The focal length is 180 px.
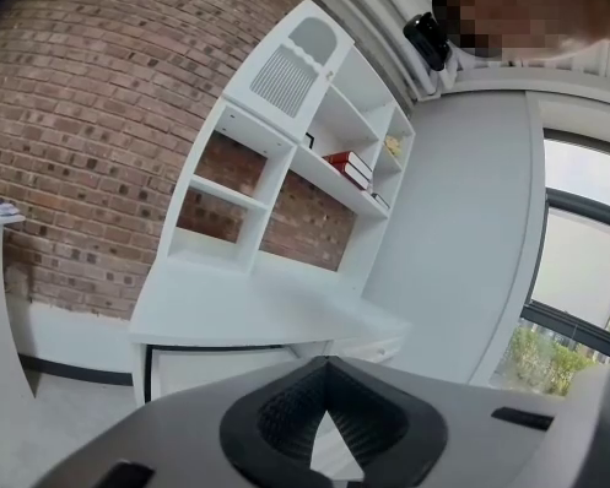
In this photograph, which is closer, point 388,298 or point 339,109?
point 339,109

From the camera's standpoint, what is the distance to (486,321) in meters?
0.704

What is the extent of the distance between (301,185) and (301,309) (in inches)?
28.82

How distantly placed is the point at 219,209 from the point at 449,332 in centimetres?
142.3

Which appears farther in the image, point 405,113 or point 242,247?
point 405,113

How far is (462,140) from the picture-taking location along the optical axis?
3.547ft

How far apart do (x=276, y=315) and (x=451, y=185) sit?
1.418 m

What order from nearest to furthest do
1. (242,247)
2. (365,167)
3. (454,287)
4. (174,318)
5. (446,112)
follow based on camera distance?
(174,318), (242,247), (365,167), (454,287), (446,112)

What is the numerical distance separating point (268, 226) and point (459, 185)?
1.308 meters

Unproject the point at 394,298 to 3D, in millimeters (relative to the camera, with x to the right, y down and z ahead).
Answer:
(621, 375, 1160)

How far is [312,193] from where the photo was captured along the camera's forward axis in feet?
3.561

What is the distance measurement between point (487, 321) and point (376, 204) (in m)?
0.943

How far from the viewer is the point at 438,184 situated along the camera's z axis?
1152 mm

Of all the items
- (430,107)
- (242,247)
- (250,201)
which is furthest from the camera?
(430,107)

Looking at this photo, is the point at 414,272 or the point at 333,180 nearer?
the point at 333,180

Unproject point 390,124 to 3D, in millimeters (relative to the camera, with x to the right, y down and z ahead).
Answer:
(538, -798, 1044)

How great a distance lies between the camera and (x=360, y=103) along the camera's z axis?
3.255 feet

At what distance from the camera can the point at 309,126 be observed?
0.903m

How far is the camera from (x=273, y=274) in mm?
819

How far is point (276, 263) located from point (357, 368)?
2.900ft

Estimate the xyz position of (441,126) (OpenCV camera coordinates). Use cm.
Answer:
(113.1, -105.0, 123.5)

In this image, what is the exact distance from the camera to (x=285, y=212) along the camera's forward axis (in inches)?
40.02

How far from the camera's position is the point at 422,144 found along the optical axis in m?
1.330
